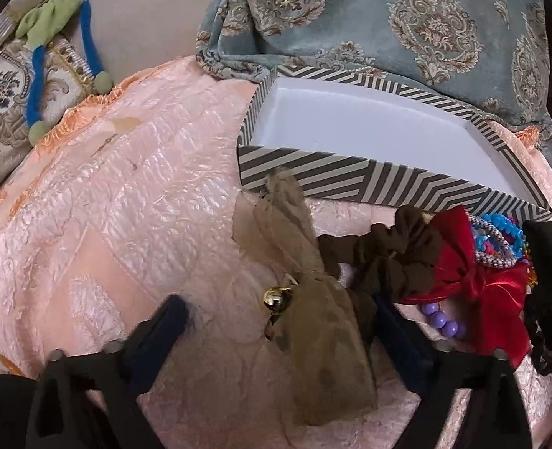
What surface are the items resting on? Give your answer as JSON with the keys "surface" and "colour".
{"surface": "quilted or textured fabric cover", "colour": "pale peach-pink"}

From where this photo was taken, how far away is the striped box at 355,179 (m)? A rough figure will do.
approximately 0.14m

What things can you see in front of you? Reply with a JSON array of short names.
["white box with striped sides", "olive-brown fabric bow", "dark brown scrunchie", "red satin bow", "purple beads", "blue beaded bands", "blue patterned cushion", "beige patterned cushion", "black gripper fingers"]

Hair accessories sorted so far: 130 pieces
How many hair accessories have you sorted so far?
130 pieces

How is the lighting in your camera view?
The scene is evenly lit and bright enough to make out the items clearly.

